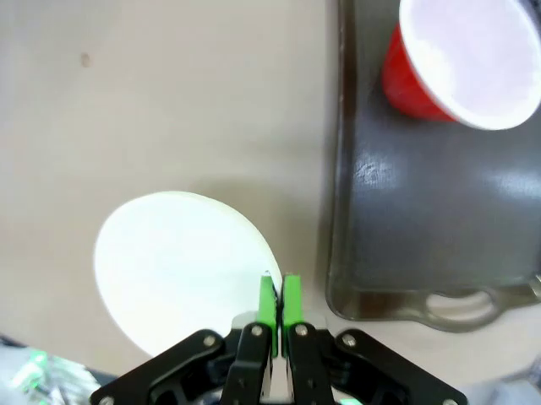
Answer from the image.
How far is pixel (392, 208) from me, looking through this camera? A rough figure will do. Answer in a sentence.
I'd estimate 0.25 meters.
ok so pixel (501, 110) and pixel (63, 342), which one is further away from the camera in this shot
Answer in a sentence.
Pixel (63, 342) is further away.
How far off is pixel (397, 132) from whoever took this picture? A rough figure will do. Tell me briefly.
About 0.23 meters.
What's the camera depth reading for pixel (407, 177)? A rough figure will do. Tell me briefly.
Looks like 0.24 meters.
